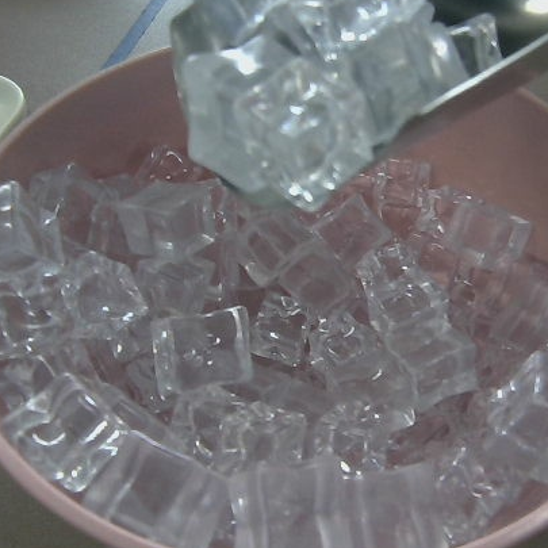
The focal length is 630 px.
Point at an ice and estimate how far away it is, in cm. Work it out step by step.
Position in the image: (203, 348)
Endpoints: (155, 358), (248, 343)
Span in the image = sqrt((248 - 155)^2 + (358 - 343)^2) = 94 px
Physical span ≈ 2.8 cm
Distance from the camera = focal length * physical span / span in the image = 630 * 2.8 / 94 = 18.8 cm
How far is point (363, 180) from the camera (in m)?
0.257
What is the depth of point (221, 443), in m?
0.172
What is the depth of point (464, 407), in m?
0.207
